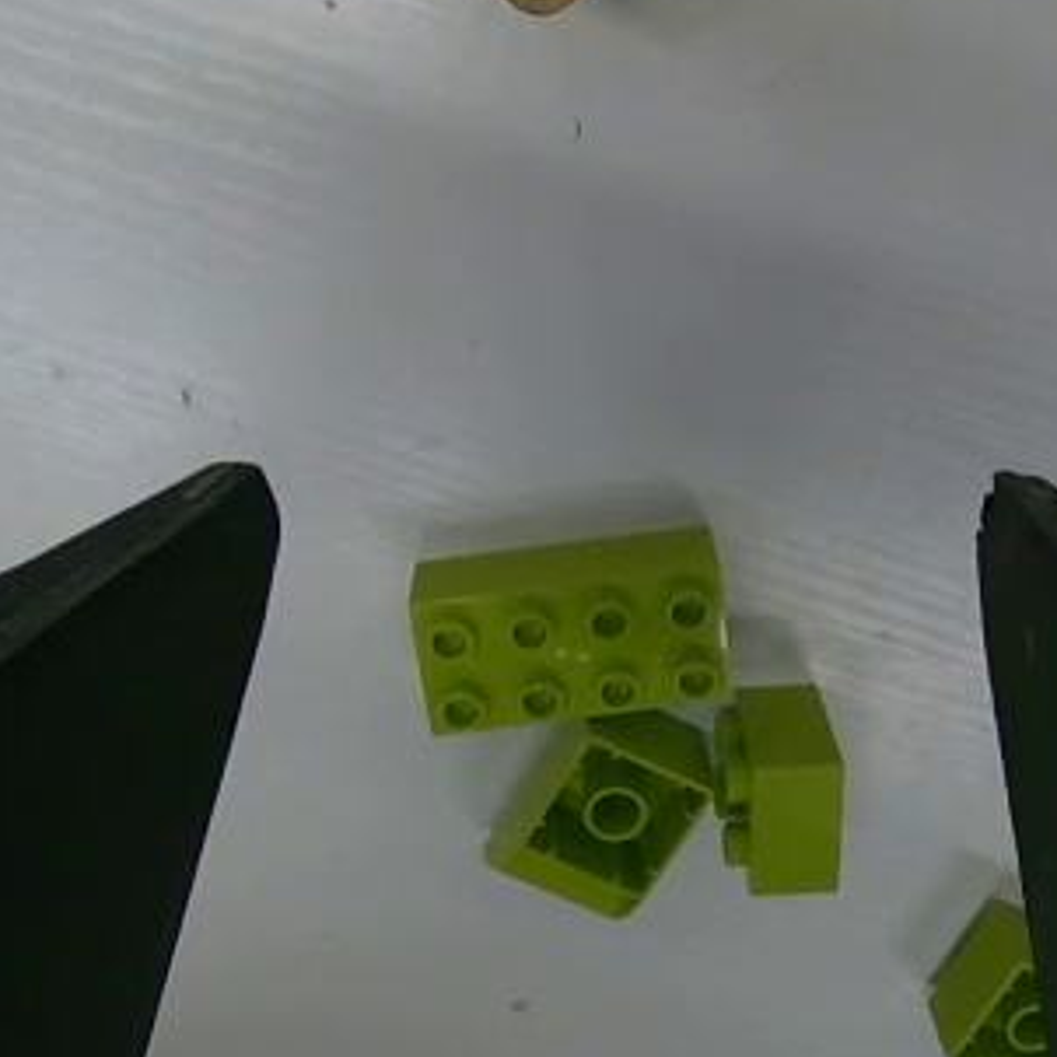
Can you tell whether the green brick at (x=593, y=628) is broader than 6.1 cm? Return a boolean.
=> False
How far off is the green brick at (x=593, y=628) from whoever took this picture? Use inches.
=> 10.8 in.
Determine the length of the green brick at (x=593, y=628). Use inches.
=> 2.4 in.
